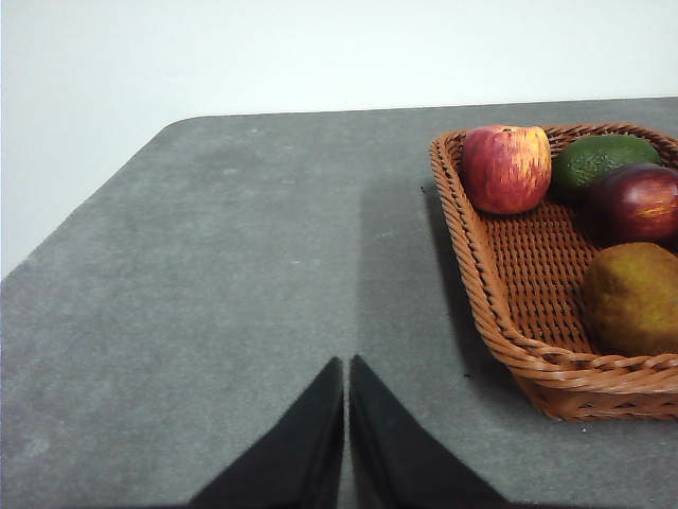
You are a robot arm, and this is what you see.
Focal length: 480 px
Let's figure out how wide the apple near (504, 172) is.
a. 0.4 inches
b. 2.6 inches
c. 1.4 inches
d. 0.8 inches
b
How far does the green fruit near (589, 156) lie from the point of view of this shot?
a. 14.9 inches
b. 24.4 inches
a
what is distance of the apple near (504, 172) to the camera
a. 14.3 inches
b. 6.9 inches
a
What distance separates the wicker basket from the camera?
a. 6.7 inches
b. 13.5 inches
b
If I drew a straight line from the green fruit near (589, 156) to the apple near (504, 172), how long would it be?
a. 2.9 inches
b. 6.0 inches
a
